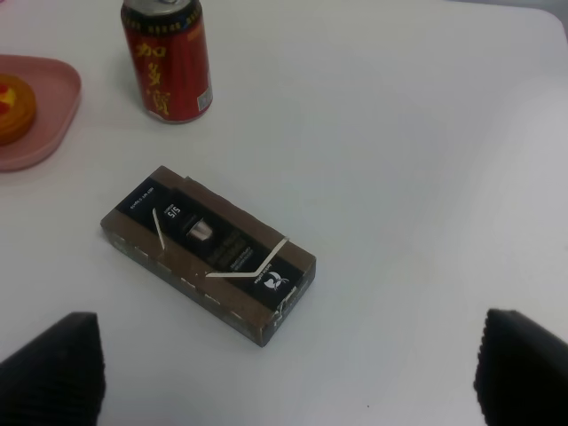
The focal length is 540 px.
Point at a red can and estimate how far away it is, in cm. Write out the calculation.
Pixel: (164, 30)
Endpoints: (134, 63), (207, 54)
Apparent size = sqrt((207 - 134)**2 + (63 - 54)**2) = 74 px
True size ~ 6.2 cm
Depth = focal length * true size / apparent size = 540 * 6.2 / 74 = 45.2 cm
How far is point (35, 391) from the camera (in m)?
0.090
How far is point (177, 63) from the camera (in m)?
0.447
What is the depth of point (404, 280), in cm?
41.6
